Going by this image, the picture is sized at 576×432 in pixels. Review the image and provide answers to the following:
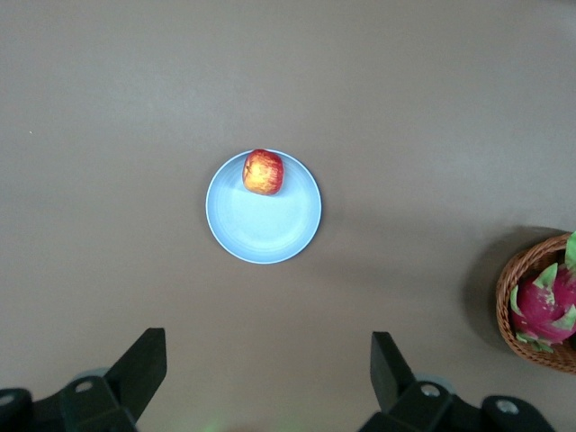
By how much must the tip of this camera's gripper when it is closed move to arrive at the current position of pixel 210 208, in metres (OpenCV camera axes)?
(-0.133, -0.083, 0.457)

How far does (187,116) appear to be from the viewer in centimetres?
61.2

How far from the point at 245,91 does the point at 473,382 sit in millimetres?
708

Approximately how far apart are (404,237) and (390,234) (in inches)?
1.08

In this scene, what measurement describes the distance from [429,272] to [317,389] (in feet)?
1.048

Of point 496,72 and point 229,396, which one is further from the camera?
point 229,396

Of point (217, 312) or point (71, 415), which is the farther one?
point (217, 312)

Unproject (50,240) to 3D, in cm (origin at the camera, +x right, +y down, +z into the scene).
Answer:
(-44.9, 3.8, 64.8)

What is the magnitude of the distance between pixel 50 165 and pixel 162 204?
21.3 cm

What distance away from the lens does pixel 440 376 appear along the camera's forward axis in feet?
2.249

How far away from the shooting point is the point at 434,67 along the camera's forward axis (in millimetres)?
598

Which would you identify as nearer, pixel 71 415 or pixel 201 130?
pixel 71 415

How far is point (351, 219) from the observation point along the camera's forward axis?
0.639m

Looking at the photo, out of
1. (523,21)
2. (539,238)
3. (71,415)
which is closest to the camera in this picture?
(71,415)

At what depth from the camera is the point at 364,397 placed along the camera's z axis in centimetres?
69.3

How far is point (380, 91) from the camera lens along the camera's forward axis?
0.605 meters

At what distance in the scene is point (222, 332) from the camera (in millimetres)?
674

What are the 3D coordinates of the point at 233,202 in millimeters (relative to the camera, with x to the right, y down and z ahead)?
(-103, -31, 628)

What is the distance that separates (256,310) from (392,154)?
1.260 ft

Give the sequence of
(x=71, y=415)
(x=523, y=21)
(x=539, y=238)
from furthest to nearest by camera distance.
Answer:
(x=539, y=238) > (x=523, y=21) > (x=71, y=415)

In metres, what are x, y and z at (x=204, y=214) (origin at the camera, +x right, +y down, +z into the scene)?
(-0.157, -0.010, 0.640)

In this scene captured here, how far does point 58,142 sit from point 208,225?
0.304m

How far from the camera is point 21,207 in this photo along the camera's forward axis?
638 mm

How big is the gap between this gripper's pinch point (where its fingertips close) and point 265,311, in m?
0.517

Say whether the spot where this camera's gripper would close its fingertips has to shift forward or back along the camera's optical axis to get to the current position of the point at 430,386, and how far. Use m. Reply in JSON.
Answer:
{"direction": "back", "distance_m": 0.058}

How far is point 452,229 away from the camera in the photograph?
641mm

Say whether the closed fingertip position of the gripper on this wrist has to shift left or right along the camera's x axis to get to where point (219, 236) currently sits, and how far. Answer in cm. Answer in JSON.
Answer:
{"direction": "left", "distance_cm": 11.8}
